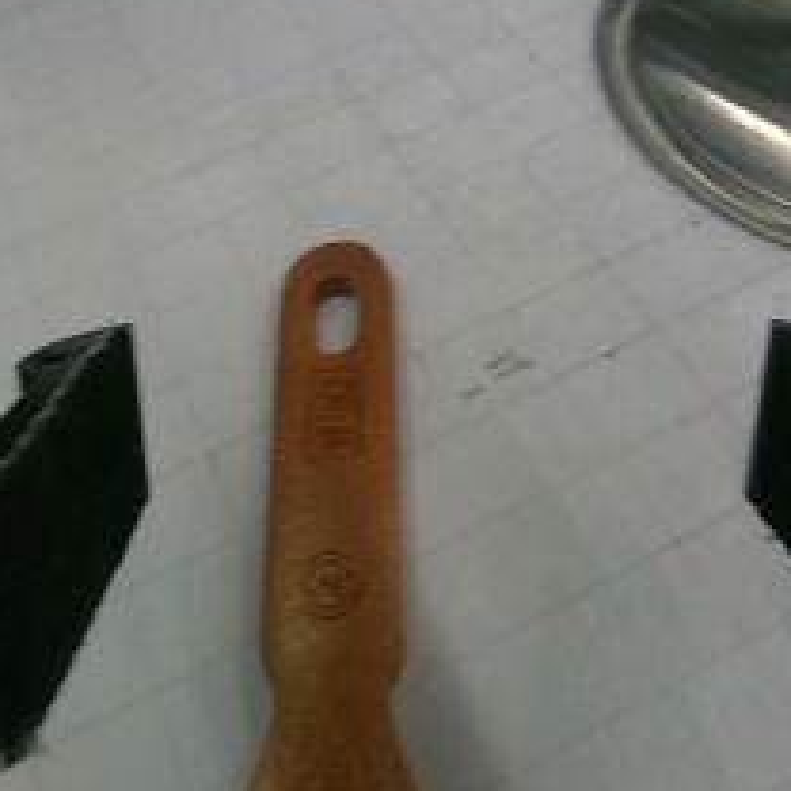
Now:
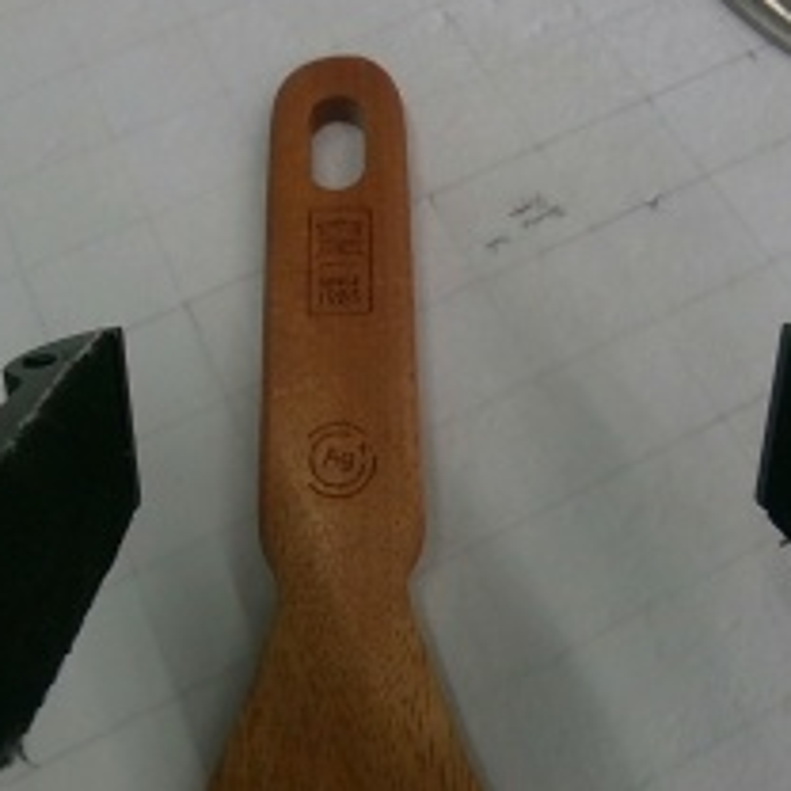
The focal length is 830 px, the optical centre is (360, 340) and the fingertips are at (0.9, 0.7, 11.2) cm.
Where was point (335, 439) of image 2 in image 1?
[327, 567]
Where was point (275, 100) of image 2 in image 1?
[286, 280]
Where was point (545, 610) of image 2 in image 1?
[516, 723]
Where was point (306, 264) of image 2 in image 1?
[306, 416]
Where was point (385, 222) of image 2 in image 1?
[373, 379]
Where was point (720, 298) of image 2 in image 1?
[672, 435]
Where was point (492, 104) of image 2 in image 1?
[470, 275]
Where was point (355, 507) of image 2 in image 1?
[343, 627]
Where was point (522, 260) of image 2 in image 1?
[496, 407]
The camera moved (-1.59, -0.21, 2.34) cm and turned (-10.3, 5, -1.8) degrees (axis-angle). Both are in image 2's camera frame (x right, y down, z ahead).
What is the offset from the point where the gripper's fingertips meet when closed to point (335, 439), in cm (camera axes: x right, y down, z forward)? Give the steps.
In image 1: (327, 567)
Lens distortion: small
Corrected for the turn = (327, 567) rotated by (10.3, -5, 1.8) degrees = (251, 411)
Parallax in x = 251 − 335 = -84 px
Pixels from centre = 251 − 360 = -109 px
Depth = (focal length × move right − pixels from centre × move ahead) ÷ parallax = (830 × (-1.59) − (-109) × 2.34) ÷ (-84) = (-1319.7 − (-255.06)) ÷ (-84) = -1064.64 ÷ (-84) = 12.7 cm
Right of the camera = (x − centre x) × depth ÷ focal length = (335 − 360) × 12.7 ÷ 830 = -0.4 cm
Down from the camera = (y − centre y) × depth ÷ focal length = (439 − 340) × 12.7 ÷ 830 = 1.5 cm
Offset = (right, down, depth) − fingertips = (-0.4, 1.5, 12.7) − (0.9, 0.7, 11.2) = (-1.3, 0.8, 1.5) cm
Would the fingertips close on that exact spot? maybe
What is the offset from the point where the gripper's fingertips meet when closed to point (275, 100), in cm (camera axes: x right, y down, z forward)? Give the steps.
In image 1: (286, 280)
Lens distortion: small
Corrected for the turn = (286, 280) rotated by (10.3, -5, 1.8) degrees = (213, 121)
Parallax in x = 213 − 275 = -62 px
Pixels from centre = 213 − 360 = -147 px
Depth = (focal length × move right − pixels from centre × move ahead) ÷ parallax = (830 × (-1.59) − (-147) × 2.34) ÷ (-62) = (-1319.7 − (-343.98)) ÷ (-62) = -975.72 ÷ (-62) = 15.7 cm
Right of the camera = (x − centre x) × depth ÷ focal length = (275 − 360) × 15.7 ÷ 830 = -1.6 cm
Down from the camera = (y − centre y) × depth ÷ focal length = (100 − 340) × 15.7 ÷ 830 = -4.5 cm
Offset = (right, down, depth) − fingertips = (-1.6, -4.5, 15.7) − (0.9, 0.7, 11.2) = (-2.5, -5.2, 4.5) cm
Would the fingertips close on that exact spot? no
